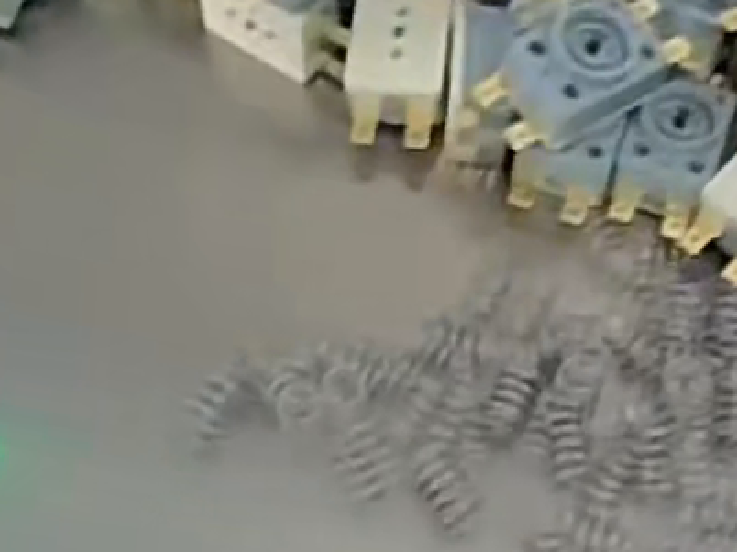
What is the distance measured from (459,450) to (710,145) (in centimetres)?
11.1

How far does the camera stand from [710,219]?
0.323 m

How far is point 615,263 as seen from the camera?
331 mm

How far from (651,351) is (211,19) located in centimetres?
16.1

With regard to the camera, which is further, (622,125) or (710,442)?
(622,125)

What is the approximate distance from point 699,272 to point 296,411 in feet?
0.385

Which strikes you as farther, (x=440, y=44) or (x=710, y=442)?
(x=440, y=44)

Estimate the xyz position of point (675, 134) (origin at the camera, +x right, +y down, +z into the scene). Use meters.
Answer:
(0.084, -0.039, 0.329)

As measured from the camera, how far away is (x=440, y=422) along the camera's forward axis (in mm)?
297

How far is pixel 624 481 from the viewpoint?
0.292 m

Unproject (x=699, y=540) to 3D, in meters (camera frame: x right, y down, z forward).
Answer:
(0.079, 0.063, 0.282)

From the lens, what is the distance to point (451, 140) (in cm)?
33.7

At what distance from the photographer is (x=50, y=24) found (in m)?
0.393

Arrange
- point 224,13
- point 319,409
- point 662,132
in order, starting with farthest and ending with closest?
point 224,13 → point 662,132 → point 319,409

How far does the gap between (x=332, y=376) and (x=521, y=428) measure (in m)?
0.048

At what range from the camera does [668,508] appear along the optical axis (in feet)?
0.936

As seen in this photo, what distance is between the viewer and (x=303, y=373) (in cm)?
29.7

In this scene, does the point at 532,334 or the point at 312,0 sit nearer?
the point at 532,334

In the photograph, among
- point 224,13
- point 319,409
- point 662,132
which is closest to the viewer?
point 319,409

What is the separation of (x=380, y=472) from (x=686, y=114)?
132mm

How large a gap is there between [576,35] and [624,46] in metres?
0.013

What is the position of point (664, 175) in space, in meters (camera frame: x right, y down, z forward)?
(0.080, -0.027, 0.325)

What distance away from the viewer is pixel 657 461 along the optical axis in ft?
0.962
